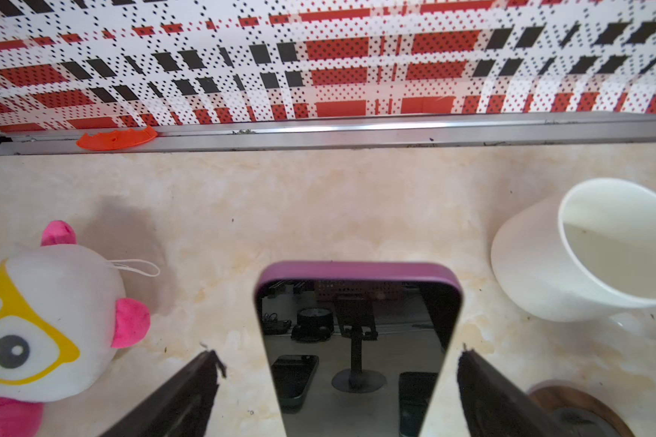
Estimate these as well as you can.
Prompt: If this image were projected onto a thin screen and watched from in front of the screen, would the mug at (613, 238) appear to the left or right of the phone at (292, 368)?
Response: right

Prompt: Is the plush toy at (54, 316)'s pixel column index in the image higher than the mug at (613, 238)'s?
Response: no

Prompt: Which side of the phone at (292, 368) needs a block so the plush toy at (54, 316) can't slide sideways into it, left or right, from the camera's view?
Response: left

